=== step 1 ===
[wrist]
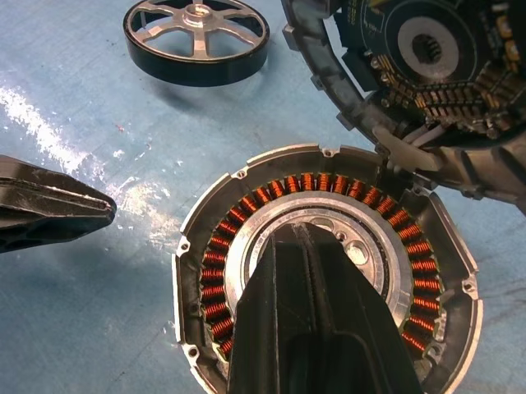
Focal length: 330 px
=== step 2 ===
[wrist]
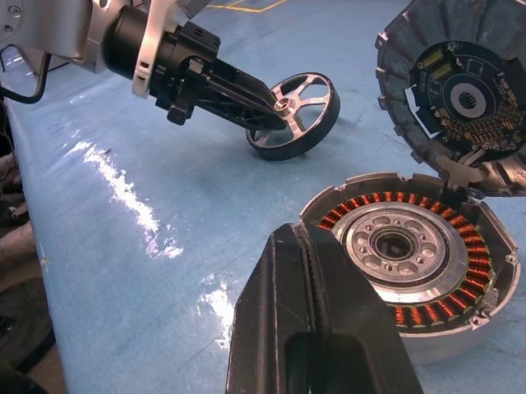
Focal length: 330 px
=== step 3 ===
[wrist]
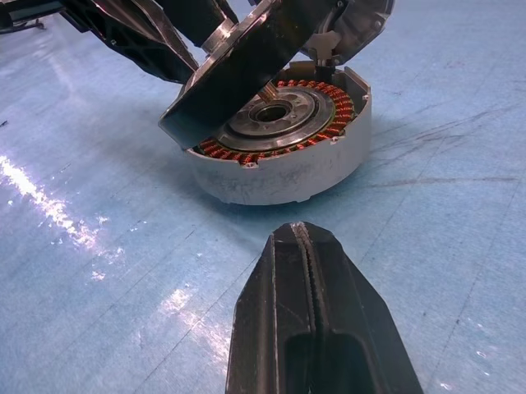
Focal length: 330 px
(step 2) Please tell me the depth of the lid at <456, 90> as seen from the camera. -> 13.8 centimetres.
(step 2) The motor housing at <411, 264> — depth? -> 14.7 centimetres.
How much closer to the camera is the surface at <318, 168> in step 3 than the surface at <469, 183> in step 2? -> 2.5 centimetres.
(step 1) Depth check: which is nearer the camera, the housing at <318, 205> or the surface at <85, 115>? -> The housing at <318, 205>.
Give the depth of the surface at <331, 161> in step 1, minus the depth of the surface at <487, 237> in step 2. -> -2.5 centimetres.
